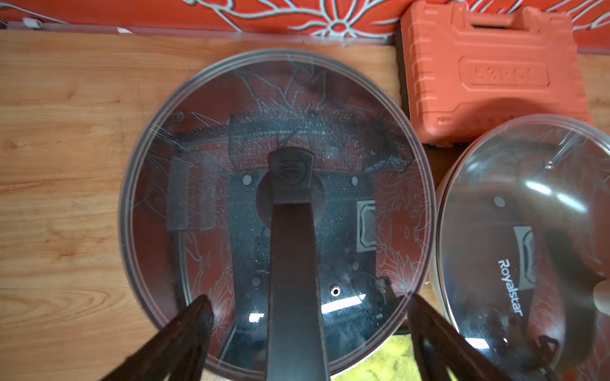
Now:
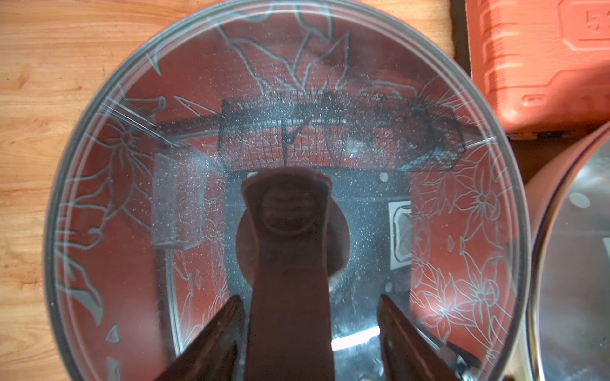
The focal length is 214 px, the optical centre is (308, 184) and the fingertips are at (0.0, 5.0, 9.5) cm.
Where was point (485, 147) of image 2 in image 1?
[414, 152]
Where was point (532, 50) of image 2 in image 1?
[443, 89]
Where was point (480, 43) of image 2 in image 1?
[413, 84]
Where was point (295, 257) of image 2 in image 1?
[295, 197]
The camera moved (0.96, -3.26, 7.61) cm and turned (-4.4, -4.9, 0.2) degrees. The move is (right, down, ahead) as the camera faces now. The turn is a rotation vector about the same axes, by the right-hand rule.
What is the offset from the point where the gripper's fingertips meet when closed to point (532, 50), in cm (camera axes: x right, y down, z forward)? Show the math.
Match in image 1: (443, 89)
Lens distortion: small
With the camera's turn undone = (443, 89) rotated by (4.4, 4.9, -0.2) degrees = (476, 61)
Parallax in x = 476 − 532 = -56 px
Pixels from centre = 476 − 308 = 168 px
Depth = (focal length × move right − pixels from centre × move ahead) ÷ parallax = (214 × 0.96 − 168 × 7.61) ÷ (-56) = (205.44 − 1278.48) ÷ (-56) = -1073.04 ÷ (-56) = 19.2 cm
Right of the camera ≈ 20.2 cm
Down from the camera ≈ -11.3 cm
From the fingertips = (right, down, depth) − fingertips = (20.2, -11.3, 19.2) − (0.0, 5.0, 9.5) = (20.2, -16.3, 9.7) cm
Would the fingertips close on that exact spot? no
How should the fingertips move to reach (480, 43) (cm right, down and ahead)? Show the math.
Match in image 1: (413, 84)
Lens distortion: small
With the camera's turn undone = (413, 84) rotated by (4.4, 4.9, -0.2) degrees = (441, 57)
Parallax in x = 441 − 480 = -39 px
Pixels from centre = 441 − 308 = 133 px
Depth = (focal length × move right − pixels from centre × move ahead) ÷ parallax = (214 × 0.96 − 133 × 7.61) ÷ (-39) = (205.44 − 1012.13) ÷ (-39) = -806.69 ÷ (-39) = 20.7 cm
Right of the camera ≈ 16.7 cm
Down from the camera ≈ -12.9 cm
From the fingertips = (right, down, depth) − fingertips = (16.7, -12.9, 20.7) − (0.0, 5.0, 9.5) = (16.7, -17.9, 11.2) cm
Would the fingertips close on that exact spot? no
